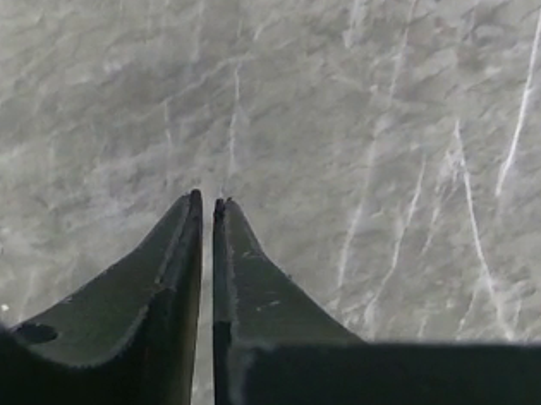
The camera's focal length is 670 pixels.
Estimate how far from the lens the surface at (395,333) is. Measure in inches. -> 14.1 inches
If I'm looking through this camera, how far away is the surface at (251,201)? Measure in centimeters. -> 30.9 centimeters
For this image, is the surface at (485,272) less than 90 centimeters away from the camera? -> yes
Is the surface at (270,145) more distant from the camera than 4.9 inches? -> yes
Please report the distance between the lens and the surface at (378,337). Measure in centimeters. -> 35.3 centimeters
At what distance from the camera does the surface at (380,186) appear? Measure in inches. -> 13.1 inches
